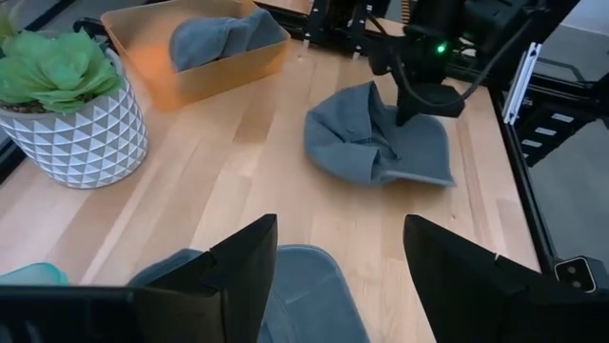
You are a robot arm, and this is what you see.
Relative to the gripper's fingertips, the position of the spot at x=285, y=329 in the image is lower.
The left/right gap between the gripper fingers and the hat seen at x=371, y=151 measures 7.4 cm to the right.
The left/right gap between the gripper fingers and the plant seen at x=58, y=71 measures 24.7 cm to the left.
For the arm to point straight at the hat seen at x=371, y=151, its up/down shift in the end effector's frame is 5.6 cm down.
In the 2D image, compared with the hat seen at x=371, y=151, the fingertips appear lower.
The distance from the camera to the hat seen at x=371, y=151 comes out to 40.9 cm.
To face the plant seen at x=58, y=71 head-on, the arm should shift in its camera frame up.
